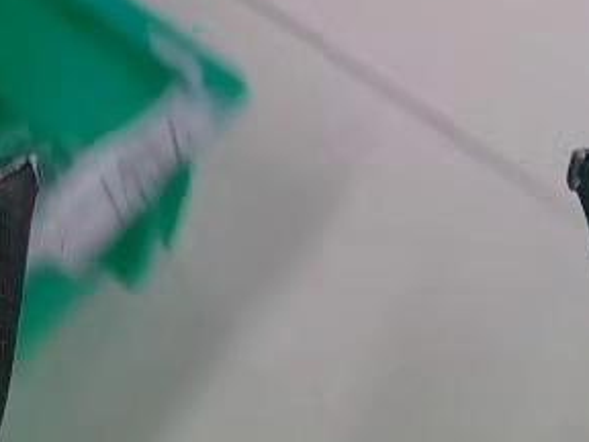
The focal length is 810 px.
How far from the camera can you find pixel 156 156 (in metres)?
0.197

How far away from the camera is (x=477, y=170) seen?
0.943 ft

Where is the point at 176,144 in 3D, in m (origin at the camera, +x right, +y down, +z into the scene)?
(-0.030, -0.019, 0.201)

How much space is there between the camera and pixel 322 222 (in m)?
0.258

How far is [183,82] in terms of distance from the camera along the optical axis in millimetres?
204

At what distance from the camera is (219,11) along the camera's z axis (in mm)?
293

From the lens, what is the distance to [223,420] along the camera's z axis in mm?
220

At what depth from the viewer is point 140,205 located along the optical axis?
0.196 metres

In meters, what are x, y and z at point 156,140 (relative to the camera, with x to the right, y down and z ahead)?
(-0.034, -0.020, 0.198)

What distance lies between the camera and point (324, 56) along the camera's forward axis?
296 mm

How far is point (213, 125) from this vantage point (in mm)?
208

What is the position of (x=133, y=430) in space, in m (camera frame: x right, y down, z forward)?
(-0.042, 0.054, 0.211)
